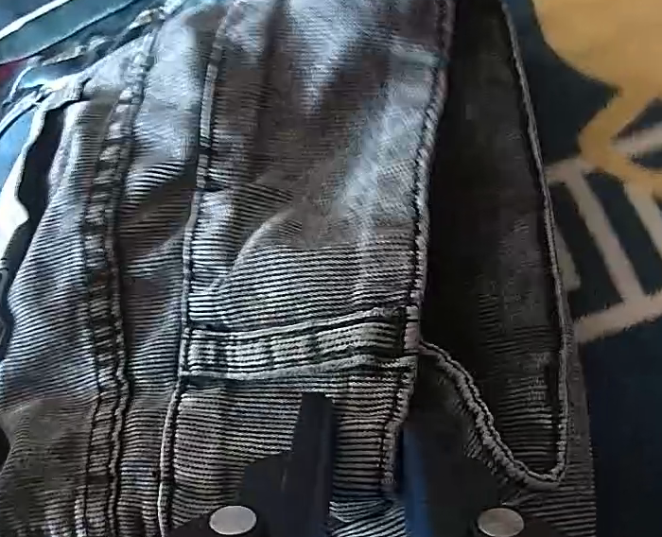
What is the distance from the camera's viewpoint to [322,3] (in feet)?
0.52

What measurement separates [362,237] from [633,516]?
9.6 cm

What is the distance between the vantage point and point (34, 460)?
0.15 m

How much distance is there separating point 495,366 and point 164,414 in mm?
81

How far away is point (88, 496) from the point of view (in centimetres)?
13.6

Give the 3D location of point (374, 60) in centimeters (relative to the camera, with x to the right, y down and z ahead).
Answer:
(1.1, -5.6, 15.0)

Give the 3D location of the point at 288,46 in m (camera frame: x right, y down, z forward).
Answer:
(-0.012, -0.063, 0.158)

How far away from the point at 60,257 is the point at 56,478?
6.3cm

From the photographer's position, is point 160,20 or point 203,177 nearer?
point 203,177

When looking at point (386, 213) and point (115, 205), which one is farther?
point (115, 205)

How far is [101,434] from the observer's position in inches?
5.64

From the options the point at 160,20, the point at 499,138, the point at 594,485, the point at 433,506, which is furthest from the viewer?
the point at 160,20

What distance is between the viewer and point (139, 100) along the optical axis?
0.560ft

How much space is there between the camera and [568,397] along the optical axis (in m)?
0.12

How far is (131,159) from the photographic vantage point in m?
0.16

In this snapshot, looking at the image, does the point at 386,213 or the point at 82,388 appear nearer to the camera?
the point at 386,213

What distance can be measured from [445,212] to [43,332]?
0.12 m

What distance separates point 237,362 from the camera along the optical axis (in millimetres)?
131

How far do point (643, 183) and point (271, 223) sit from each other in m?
0.11

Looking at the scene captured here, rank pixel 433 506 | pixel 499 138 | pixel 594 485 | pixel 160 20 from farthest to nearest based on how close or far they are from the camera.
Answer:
pixel 160 20, pixel 499 138, pixel 594 485, pixel 433 506

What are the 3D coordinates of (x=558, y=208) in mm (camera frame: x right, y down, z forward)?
(71, -19, 172)

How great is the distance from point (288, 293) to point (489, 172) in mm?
61

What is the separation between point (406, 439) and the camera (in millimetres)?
104
